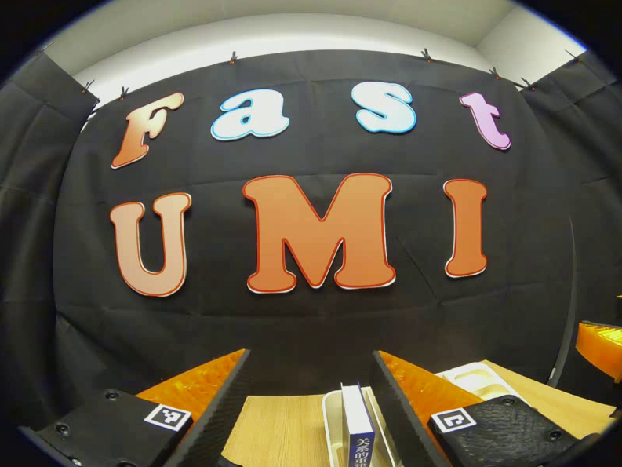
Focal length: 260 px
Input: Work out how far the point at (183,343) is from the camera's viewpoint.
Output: 0.614 metres
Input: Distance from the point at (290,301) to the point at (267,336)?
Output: 0.146 metres
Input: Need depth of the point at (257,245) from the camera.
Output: 0.583 metres
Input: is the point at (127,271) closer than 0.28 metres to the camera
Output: no
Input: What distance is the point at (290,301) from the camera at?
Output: 0.600 metres
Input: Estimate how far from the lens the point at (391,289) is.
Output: 0.601 metres
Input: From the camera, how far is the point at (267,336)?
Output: 0.625 metres
